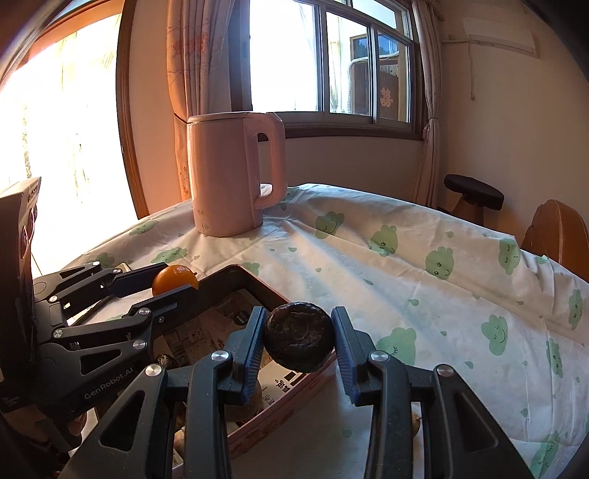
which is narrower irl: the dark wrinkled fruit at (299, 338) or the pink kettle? the dark wrinkled fruit
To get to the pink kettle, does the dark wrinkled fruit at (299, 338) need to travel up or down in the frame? up
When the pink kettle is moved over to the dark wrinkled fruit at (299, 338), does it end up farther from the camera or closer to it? closer
